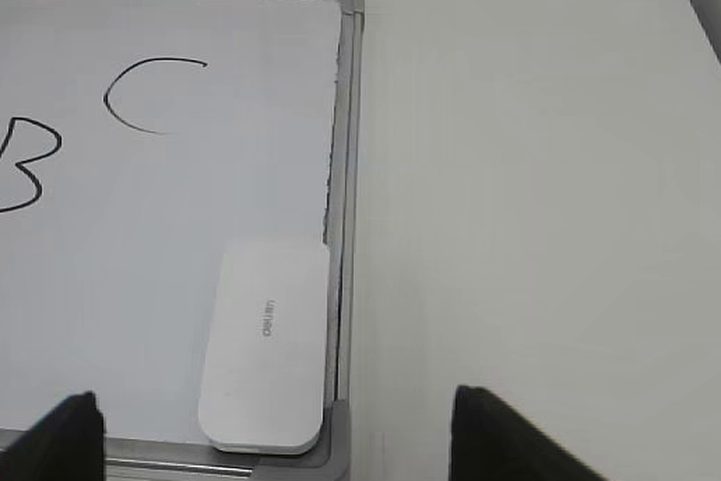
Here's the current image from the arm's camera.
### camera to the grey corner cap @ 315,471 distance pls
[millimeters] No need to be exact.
Approximately 324 mm

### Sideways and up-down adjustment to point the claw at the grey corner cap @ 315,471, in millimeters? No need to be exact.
22 mm to the right, 137 mm down

